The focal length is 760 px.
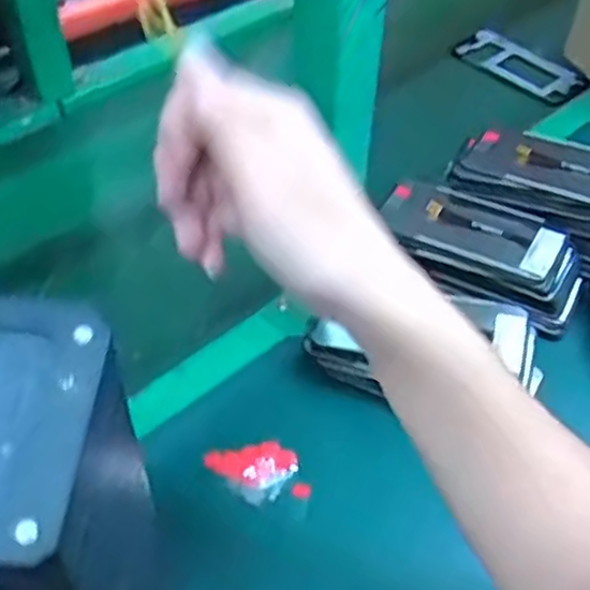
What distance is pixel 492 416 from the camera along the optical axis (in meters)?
0.34

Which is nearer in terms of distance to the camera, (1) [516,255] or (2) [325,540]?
(2) [325,540]

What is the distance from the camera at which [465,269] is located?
636 millimetres

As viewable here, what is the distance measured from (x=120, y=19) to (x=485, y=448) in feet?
2.50

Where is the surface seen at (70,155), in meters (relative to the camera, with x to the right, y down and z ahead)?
(-0.233, -0.143, 0.834)

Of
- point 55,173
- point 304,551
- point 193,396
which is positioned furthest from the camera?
point 55,173

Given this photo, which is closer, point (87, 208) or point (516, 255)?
point (516, 255)

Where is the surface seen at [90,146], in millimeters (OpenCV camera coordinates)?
(-214, -154, 841)

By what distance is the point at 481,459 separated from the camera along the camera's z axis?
0.35 meters

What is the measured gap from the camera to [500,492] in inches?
13.72

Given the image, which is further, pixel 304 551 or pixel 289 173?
pixel 304 551

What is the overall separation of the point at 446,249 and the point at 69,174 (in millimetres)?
420

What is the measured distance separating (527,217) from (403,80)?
392 mm

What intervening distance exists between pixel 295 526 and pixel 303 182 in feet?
0.94

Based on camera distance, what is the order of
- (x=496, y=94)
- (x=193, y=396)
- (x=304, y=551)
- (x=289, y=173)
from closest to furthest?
(x=289, y=173), (x=304, y=551), (x=193, y=396), (x=496, y=94)

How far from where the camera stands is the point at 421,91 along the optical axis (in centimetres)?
100.1

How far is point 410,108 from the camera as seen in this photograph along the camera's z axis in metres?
1.02

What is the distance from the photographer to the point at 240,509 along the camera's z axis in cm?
51.5

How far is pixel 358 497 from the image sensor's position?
0.53m

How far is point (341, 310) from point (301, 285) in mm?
21

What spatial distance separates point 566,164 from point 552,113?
29.1cm

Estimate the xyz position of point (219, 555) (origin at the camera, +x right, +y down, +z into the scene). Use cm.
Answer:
(-5.0, 17.2, 49.2)

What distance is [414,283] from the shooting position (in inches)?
13.17
